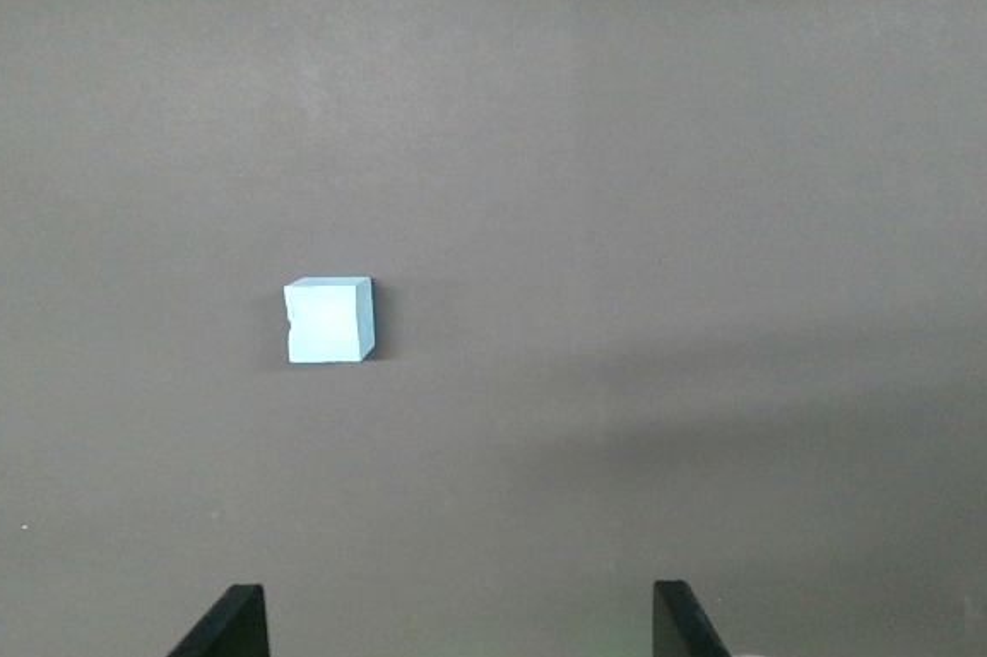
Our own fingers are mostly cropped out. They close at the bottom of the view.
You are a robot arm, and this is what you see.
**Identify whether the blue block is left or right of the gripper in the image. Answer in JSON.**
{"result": "left"}

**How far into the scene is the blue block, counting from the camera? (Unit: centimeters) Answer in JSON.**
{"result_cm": 52.0}

